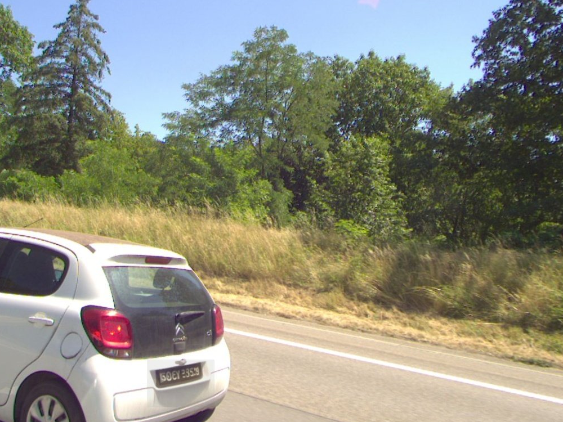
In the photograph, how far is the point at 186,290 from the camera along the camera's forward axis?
2987 mm

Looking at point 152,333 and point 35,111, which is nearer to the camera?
point 152,333

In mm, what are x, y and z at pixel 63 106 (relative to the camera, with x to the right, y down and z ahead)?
(-13094, -6033, 32620)

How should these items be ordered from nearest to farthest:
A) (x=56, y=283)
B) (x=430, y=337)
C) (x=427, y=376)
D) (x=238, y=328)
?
(x=238, y=328) → (x=56, y=283) → (x=427, y=376) → (x=430, y=337)

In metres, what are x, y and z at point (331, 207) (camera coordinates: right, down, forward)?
(2.18, -0.09, 25.58)

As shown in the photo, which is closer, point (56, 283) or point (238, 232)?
point (56, 283)

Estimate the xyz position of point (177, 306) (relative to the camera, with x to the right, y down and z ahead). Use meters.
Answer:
(-0.61, 0.54, 3.19)

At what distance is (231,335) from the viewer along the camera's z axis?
2.88 meters

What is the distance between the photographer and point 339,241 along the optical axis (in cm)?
1815

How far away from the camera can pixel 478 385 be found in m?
8.61

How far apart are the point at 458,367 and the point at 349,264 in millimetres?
6098

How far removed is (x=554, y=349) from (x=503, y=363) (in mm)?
1781

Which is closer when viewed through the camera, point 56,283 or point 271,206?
point 56,283

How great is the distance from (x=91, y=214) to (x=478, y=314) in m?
16.3

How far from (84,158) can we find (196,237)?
15558mm

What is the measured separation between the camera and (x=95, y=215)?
73.4 ft

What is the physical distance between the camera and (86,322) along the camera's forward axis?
3.21 metres

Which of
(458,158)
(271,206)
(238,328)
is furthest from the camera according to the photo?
(271,206)

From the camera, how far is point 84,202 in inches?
1010

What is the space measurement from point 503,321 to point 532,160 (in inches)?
349

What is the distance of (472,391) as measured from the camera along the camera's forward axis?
26.3ft

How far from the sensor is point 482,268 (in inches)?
605

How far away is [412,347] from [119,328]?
33.2 ft
